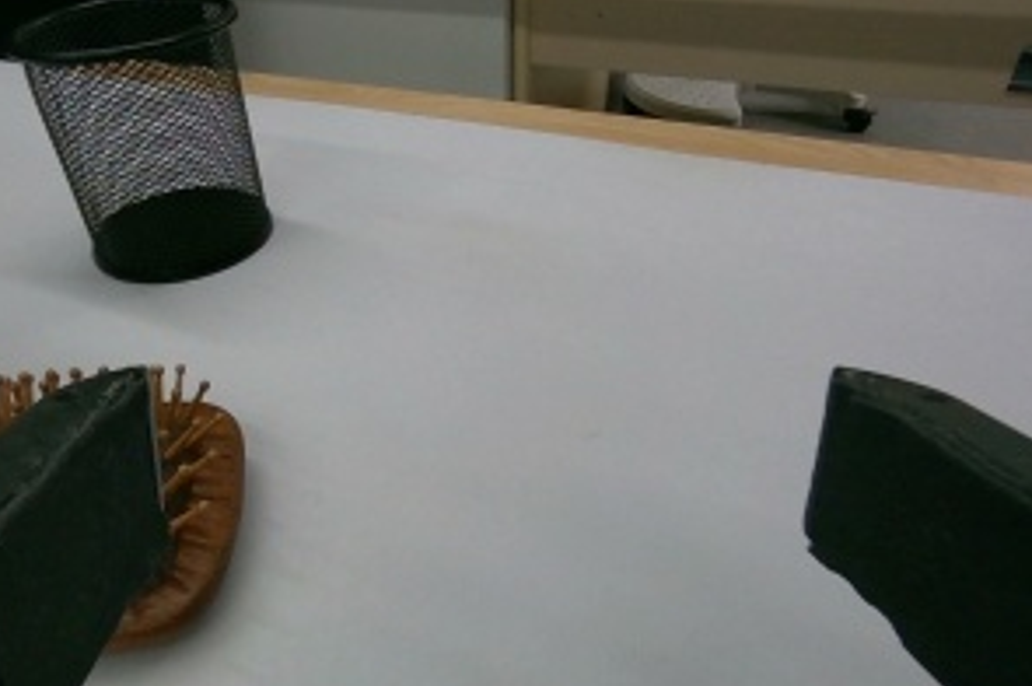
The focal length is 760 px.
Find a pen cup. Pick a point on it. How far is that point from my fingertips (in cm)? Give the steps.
Where the fingertips would meet: pixel (473, 396), depth ≈ 11.2 cm
Pen cup: pixel (141, 124), depth ≈ 28.7 cm
Forward = object depth - fingertip depth = 28.7 - 11.2 = 17.5 cm
Right of the fingertips ≈ -11.2 cm
Down from the fingertips ≈ -9.3 cm
Distance = √(forward² + right² + down²) = √(17.5² + (-11.2)² + (-9.3)²) = 22.8 cm
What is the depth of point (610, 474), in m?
0.220
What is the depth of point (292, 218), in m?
0.368
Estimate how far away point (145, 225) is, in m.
0.310
